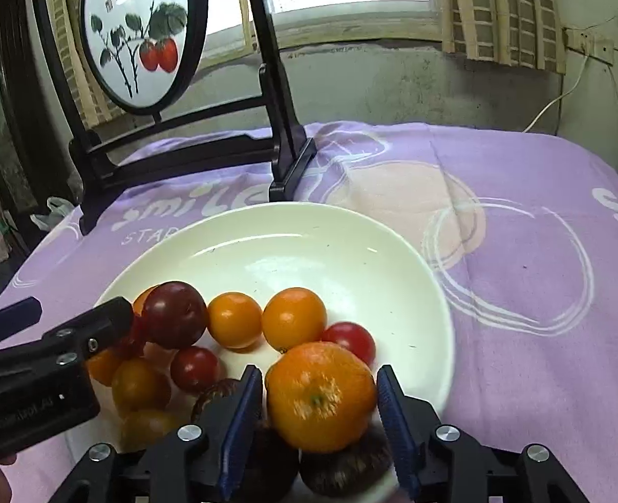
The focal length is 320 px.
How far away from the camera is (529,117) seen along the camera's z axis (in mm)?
731

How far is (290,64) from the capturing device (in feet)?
2.78

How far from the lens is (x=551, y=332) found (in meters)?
0.15

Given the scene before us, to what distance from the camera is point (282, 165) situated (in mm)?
329

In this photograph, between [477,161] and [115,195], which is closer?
[477,161]

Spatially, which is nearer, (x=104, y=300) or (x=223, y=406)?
(x=223, y=406)

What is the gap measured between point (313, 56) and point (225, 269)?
832 mm

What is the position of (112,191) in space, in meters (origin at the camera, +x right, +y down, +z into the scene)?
(-0.329, -0.111, 0.453)

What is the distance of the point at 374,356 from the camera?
0.528 ft

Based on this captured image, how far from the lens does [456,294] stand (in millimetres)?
192

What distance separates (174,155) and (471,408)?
0.43 meters

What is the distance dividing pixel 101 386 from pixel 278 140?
0.28 metres

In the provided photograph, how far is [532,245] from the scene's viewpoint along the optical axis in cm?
21.0

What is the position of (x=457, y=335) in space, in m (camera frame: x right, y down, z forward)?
(0.090, 0.049, 0.172)

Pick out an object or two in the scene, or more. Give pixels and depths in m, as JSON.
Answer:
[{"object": "dimpled mandarin", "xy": [321, 396], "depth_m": 0.100}, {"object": "purple tablecloth", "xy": [549, 355], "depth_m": 0.144}]

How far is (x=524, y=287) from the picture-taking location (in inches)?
7.25

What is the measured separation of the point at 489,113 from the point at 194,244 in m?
0.93
